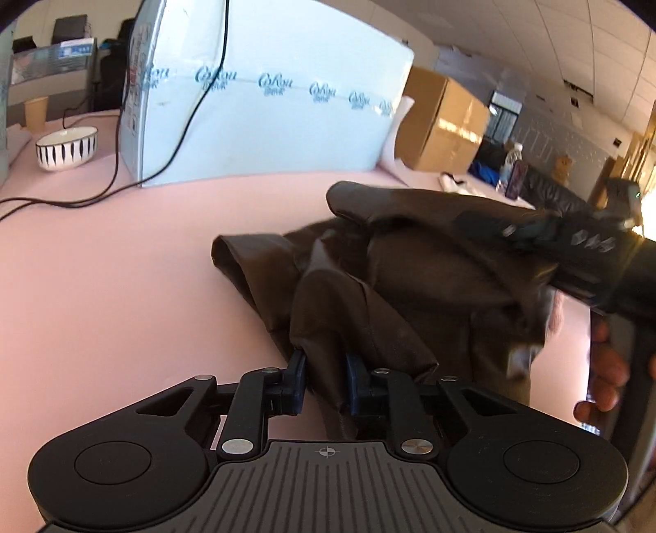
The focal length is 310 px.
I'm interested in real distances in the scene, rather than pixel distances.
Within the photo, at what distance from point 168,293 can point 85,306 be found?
6.4 cm

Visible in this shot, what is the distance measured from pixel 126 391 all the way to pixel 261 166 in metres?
0.357

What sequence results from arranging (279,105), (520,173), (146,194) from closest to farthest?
(146,194), (279,105), (520,173)

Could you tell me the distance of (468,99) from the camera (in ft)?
2.220

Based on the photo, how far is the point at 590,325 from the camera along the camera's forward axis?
0.358m

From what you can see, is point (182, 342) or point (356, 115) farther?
point (356, 115)

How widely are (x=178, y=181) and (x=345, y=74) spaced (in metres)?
0.287

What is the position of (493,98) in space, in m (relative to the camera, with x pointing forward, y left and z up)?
(3.816, -2.696, 3.044)

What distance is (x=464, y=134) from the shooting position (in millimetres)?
780

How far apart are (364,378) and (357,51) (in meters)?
0.468

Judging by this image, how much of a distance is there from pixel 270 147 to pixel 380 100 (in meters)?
0.232

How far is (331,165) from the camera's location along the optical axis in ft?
1.643

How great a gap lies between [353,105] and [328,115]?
0.055 m

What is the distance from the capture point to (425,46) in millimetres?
3639

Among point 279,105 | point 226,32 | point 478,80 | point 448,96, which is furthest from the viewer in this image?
point 478,80

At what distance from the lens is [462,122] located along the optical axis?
0.732 meters

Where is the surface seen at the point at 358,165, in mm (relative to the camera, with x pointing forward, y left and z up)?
(546, -54, 224)

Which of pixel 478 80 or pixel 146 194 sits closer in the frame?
pixel 146 194

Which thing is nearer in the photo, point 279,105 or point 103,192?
point 103,192

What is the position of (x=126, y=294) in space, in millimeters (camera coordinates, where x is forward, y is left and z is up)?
(182, 143, -7)

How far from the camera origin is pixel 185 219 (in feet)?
0.898

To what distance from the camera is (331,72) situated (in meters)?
0.369

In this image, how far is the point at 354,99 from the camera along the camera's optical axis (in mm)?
432
